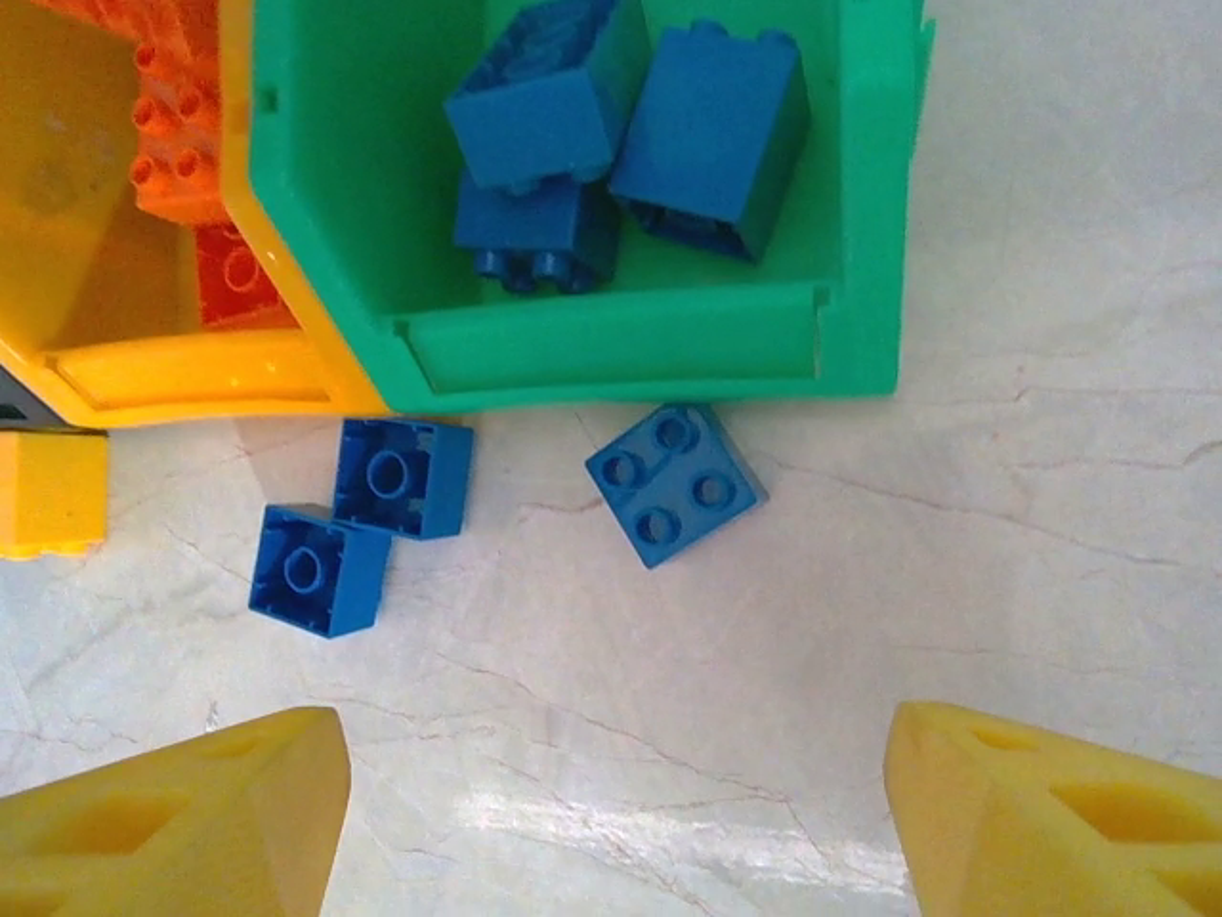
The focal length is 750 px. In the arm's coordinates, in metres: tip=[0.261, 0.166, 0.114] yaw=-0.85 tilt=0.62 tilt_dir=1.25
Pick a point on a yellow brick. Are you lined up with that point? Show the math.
Yellow brick: pixel (48, 491)
Spot straight below the gripper: (751, 624)
Error right in the picture ≈ -0.232 m
Error up in the picture ≈ 0.039 m
Picture right, in the arm's axes = (cos(yaw), sin(yaw)) = (cos(-0.85), sin(-0.85)) = (0.660, -0.751)
Picture up, in the arm's axes = (-sin(yaw), cos(yaw)) = (0.751, 0.660)
Move = error right × picture right + error up × picture up = -0.232 × (0.660, -0.751) + 0.039 × (0.751, 0.660) = (-0.124, 0.200) m
New position = tip + move = (0.261, 0.166) + (-0.124, 0.200) = (0.137, 0.366) m
Distance to move = √((-0.124)² + 0.200²) = 0.235 m
Lined up (within 0.02 m)? 0.235 ≥ 0.02, so no
